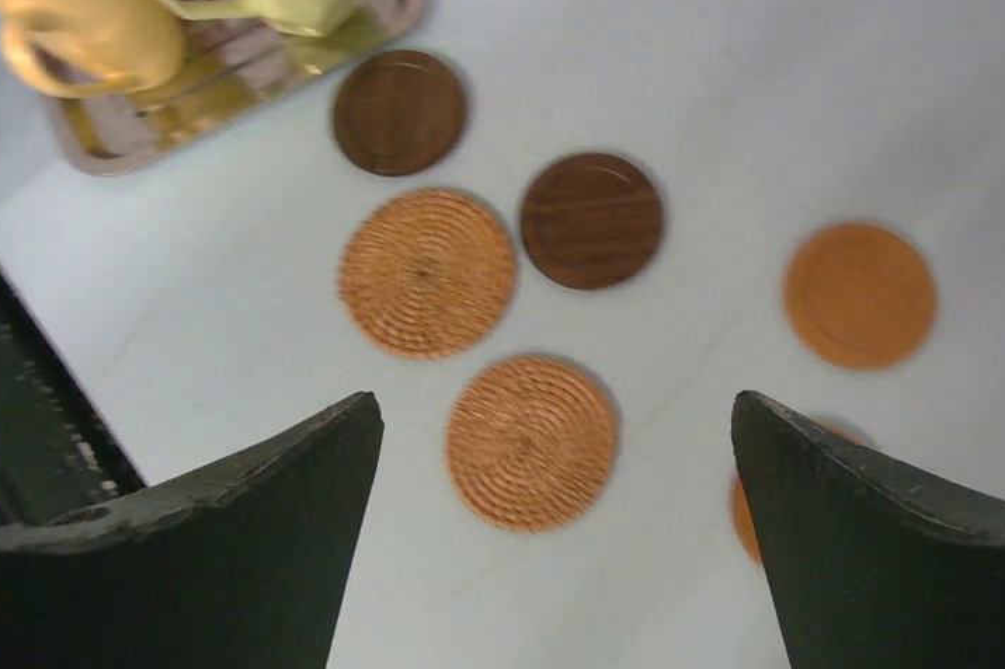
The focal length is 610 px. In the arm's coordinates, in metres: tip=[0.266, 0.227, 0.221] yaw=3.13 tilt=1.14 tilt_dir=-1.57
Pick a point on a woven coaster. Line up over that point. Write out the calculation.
Woven coaster: pixel (532, 442)
Going straight down, the gripper lands at: (566, 454)
Error right in the image ≈ -0.020 m
Error up in the image ≈ 0.007 m
Image right, in the arm's axes = (cos(yaw), sin(yaw)) = (cos(3.13), sin(3.13)) = (-1.000, 0.012)
Image up, in the arm's axes = (-sin(yaw), cos(yaw)) = (-0.012, -1.000)
Move = error right · image right + error up · image up = -0.020 · (-1.000, 0.012) + 0.007 · (-0.012, -1.000) = (0.020, -0.007) m
Target = tip + move = (0.266, 0.227) + (0.020, -0.007) = (0.286, 0.220) m
Distance to move = √(0.020² + (-0.007)²) = 0.021 m
Lined up already (within 0.02 m)? 0.021 ≥ 0.02, so no
